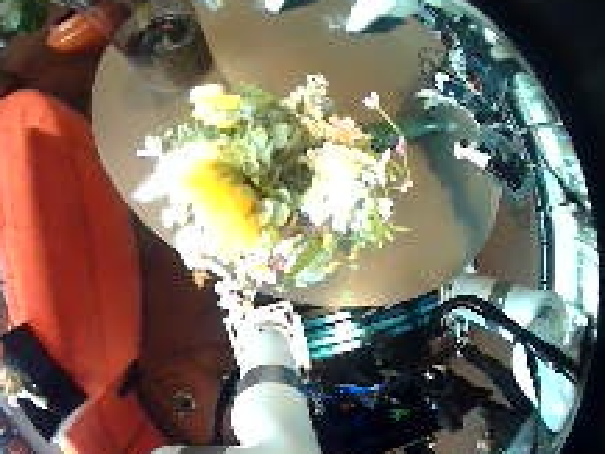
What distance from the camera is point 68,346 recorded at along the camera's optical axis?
0.300 m

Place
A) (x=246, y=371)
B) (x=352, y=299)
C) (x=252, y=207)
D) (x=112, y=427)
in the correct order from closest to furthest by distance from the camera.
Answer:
1. (x=252, y=207)
2. (x=246, y=371)
3. (x=352, y=299)
4. (x=112, y=427)

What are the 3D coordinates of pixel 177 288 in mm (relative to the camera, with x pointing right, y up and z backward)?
(-630, -298, -898)

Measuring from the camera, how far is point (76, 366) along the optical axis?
30.5cm

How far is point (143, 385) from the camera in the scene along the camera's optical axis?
77.3 centimetres

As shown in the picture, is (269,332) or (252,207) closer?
(252,207)

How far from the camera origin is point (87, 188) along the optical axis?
1.839 feet

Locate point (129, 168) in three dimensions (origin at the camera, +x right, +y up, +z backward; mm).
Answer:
(-258, 113, -260)

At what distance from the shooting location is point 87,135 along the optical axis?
62.9cm

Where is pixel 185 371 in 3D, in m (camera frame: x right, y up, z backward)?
(-0.619, -0.815, -0.851)

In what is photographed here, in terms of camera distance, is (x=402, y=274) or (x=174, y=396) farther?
(x=174, y=396)

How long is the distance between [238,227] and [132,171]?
26.6cm

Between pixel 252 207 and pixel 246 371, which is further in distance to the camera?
pixel 246 371

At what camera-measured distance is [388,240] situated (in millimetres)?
333

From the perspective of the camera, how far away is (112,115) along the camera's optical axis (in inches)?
10.15

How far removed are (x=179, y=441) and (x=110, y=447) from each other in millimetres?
578

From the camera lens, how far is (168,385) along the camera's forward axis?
815 millimetres

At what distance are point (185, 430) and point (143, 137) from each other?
1.676 metres

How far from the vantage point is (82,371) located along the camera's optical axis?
0.319m

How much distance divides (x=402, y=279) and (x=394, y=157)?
0.625 ft

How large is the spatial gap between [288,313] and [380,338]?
0.687 feet

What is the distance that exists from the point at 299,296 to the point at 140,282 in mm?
1030

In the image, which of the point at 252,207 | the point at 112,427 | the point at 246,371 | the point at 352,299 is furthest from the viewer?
the point at 112,427
